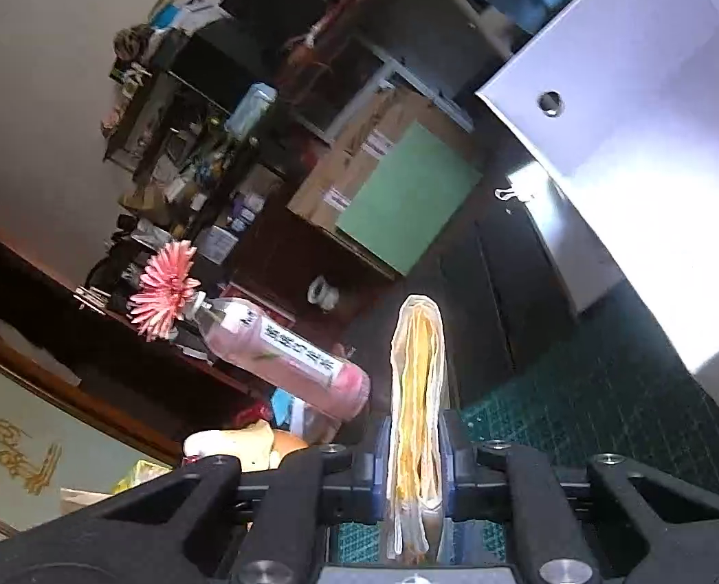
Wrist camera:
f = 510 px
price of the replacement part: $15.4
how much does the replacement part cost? the replacement part costs $15.4.
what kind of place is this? it looks like a cluttered indoor room with packed shelves and a work surface.
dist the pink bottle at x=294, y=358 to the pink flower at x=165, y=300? 0.14 m
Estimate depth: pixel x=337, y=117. 1.98 m
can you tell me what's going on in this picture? a tilted view from a gripper holding a folded, layered white and yellow item, with a pink bottle, a flower and a cluttered room behind it.
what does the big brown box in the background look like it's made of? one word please cardboard
